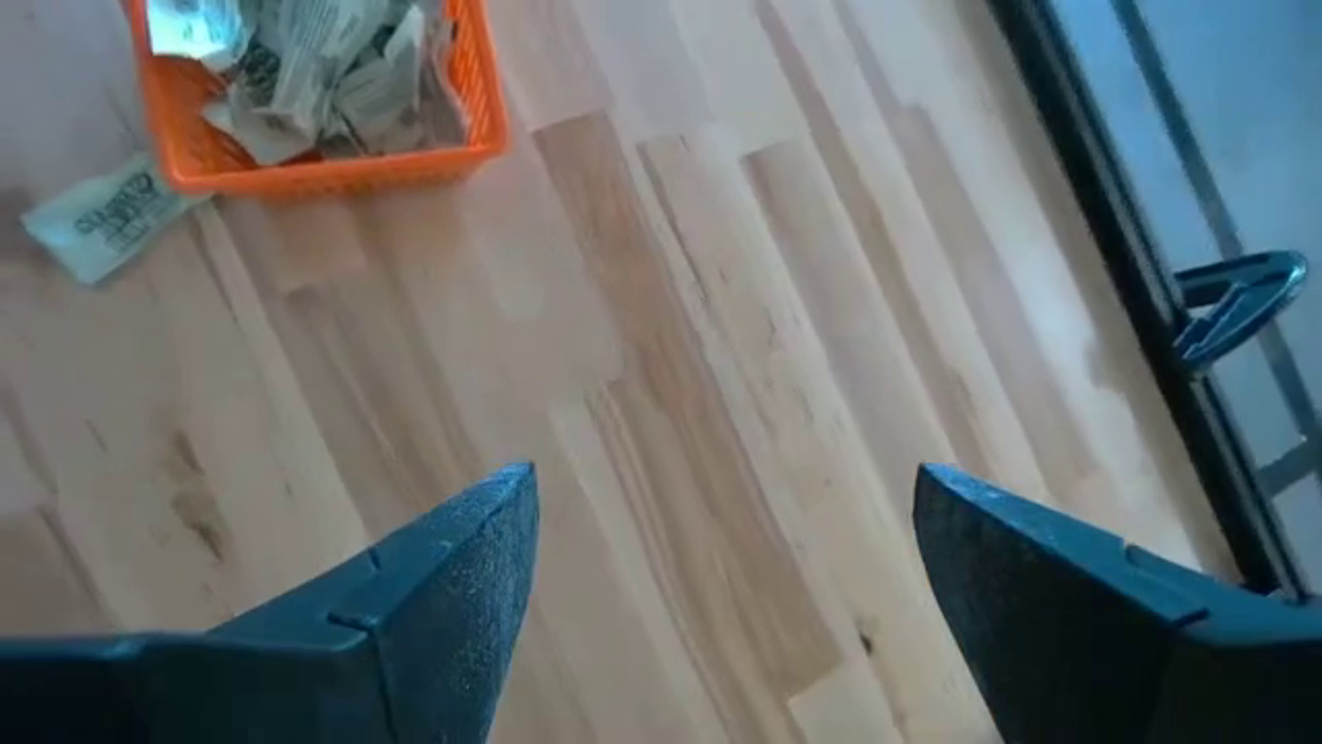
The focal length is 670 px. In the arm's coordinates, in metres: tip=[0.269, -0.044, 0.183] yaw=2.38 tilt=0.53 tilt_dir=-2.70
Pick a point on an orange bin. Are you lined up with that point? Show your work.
Orange bin: at (209, 166)
Going straight down, the gripper lands at: (603, 474)
Gap right in the picture ≈ -0.149 m
Gap up in the picture ≈ 0.110 m
Picture right, in the arm's axes = (cos(yaw), sin(yaw)) = (cos(2.38), sin(2.38)) = (-0.724, 0.690)
Picture up, in the arm's axes = (-sin(yaw), cos(yaw)) = (-0.690, -0.724)
Move = gap right * picture right + gap up * picture up = -0.149 * (-0.724, 0.690) + 0.110 * (-0.690, -0.724) = (0.032, -0.182) m
Target = tip + move = (0.269, -0.044) + (0.032, -0.182) = (0.301, -0.226) m
Distance to move = sqrt(0.032^2 + (-0.182)^2) = 0.185 m
Lined up (within 0.02 m)? 0.185 >= 0.02, so no
